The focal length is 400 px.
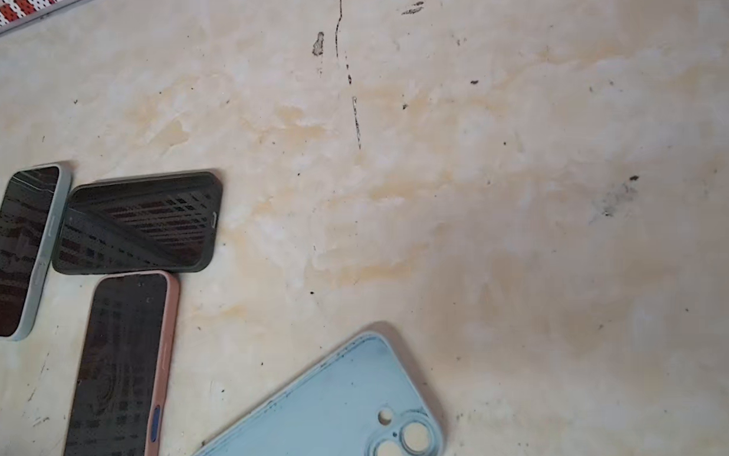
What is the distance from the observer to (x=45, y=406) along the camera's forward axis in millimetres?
272

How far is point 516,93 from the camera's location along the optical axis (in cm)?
26.7

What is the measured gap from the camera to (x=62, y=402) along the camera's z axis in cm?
26.9

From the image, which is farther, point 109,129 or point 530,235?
point 109,129

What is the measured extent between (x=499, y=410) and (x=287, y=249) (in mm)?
156

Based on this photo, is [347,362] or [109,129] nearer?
[347,362]

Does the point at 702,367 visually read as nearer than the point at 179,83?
Yes

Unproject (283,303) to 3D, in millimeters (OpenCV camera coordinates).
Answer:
(-54, 47, 254)

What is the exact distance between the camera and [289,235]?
271 millimetres

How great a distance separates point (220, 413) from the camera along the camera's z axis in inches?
9.35

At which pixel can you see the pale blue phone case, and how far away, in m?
(295,446), 0.218 m

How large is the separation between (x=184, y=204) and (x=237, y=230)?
4.8cm

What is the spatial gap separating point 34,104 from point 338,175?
369mm

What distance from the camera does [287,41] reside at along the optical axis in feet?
1.107

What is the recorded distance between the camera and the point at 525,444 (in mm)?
195

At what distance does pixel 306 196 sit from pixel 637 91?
204 mm

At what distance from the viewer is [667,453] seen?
0.596 ft

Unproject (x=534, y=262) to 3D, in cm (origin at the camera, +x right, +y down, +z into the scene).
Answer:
(9.2, 1.9, 22.6)
